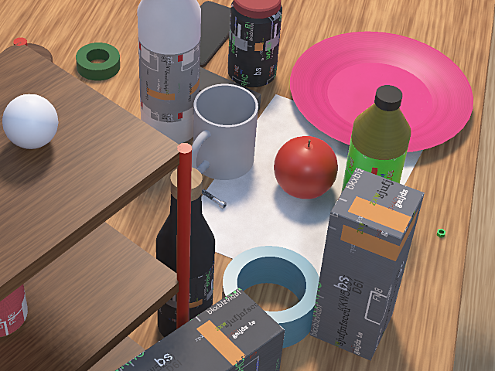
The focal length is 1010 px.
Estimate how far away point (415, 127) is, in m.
1.350
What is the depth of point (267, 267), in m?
1.138
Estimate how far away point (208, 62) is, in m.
1.425
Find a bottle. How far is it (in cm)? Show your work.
Position in the image: (380, 137)
Opposite edges: (351, 136), (408, 146)
Size in the image = √((408 - 351)² + (146 - 136)²) = 58 px
True size ≈ 6.6 cm
Distance = focal length · true size / size in the image = 1010 · 6.6 / 58 = 114.9 cm
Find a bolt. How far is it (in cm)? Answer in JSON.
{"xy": [215, 199], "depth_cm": 123.6}
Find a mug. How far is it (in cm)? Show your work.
Position in the image: (224, 142)
Opposite edges: (222, 179), (226, 84)
Size in the image = √((226 - 222)² + (179 - 84)²) = 95 px
True size ≈ 11.9 cm
Distance = focal length · true size / size in the image = 1010 · 11.9 / 95 = 126.5 cm
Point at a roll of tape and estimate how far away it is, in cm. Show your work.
Position in the image: (97, 69)
Opposite edges: (76, 61), (119, 61)
Size in the image = 119 - 76 = 43 px
True size ≈ 5.8 cm
Distance = focal length · true size / size in the image = 1010 · 5.8 / 43 = 136.2 cm
